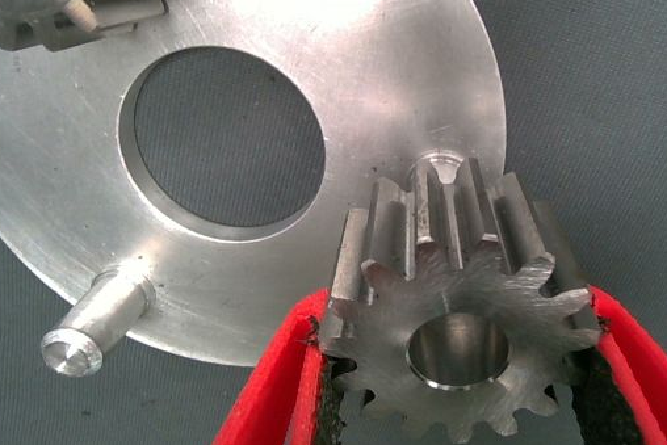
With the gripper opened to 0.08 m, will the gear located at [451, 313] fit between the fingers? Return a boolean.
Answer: true
